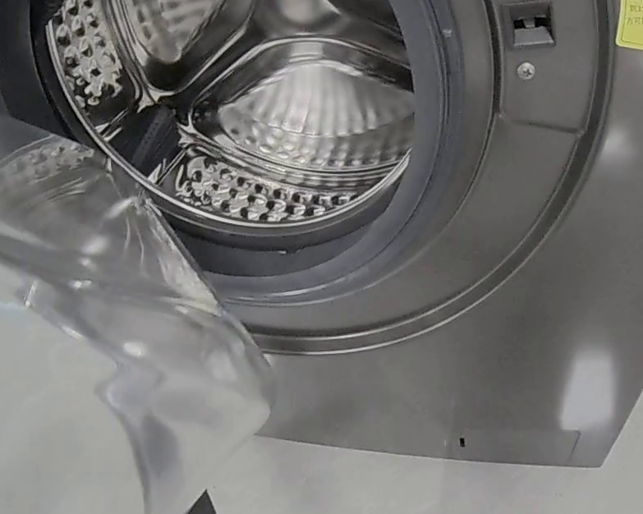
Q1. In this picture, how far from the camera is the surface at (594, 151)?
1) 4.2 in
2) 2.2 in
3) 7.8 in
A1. 3)

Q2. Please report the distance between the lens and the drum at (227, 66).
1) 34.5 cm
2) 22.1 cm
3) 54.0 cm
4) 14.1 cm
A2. 3)

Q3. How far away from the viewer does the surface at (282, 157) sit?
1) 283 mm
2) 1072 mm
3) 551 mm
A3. 3)

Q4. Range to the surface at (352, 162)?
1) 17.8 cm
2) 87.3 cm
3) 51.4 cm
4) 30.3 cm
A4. 3)

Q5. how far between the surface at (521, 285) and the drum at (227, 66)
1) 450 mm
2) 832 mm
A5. 1)

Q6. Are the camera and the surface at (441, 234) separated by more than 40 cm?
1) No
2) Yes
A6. 1)

